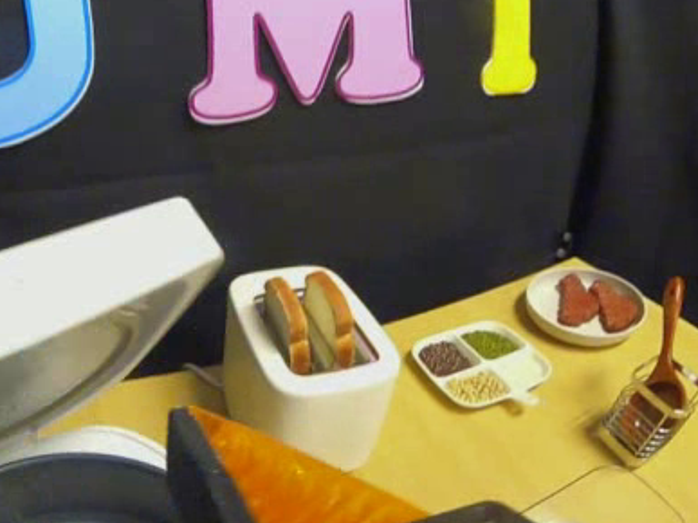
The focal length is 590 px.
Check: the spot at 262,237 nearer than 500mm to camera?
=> no
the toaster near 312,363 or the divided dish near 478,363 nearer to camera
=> the toaster
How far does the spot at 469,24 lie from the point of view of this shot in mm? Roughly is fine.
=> ~818mm
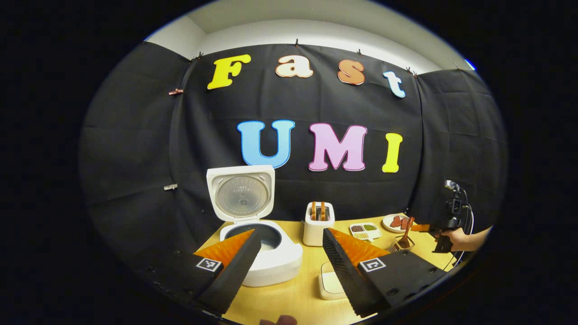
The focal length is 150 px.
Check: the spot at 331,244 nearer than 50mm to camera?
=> no
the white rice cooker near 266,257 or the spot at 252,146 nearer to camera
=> the white rice cooker near 266,257
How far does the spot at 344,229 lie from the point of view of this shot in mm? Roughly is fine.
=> ~677mm
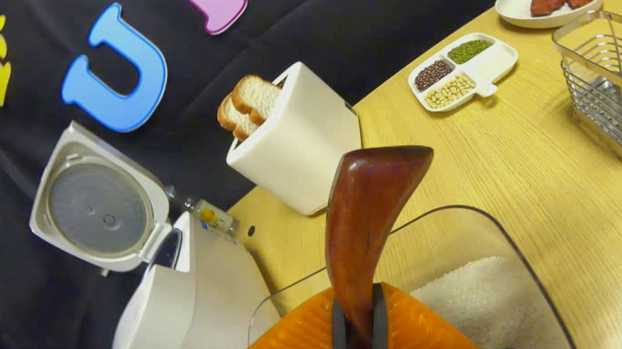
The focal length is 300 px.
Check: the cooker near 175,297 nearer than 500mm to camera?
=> yes
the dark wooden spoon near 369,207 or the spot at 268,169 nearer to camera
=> the dark wooden spoon near 369,207
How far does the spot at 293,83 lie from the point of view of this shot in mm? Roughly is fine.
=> ~374mm
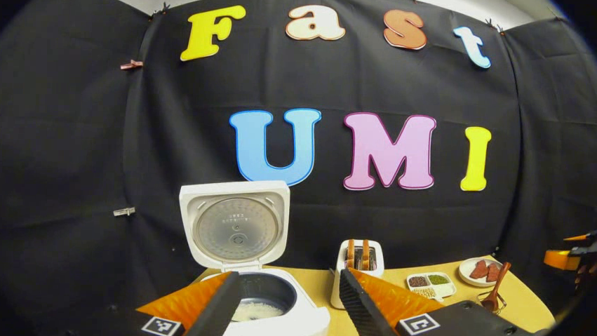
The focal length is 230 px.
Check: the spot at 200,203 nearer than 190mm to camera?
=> no
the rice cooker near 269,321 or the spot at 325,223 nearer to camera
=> the rice cooker near 269,321
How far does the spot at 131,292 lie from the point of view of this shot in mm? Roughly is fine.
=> ~672mm
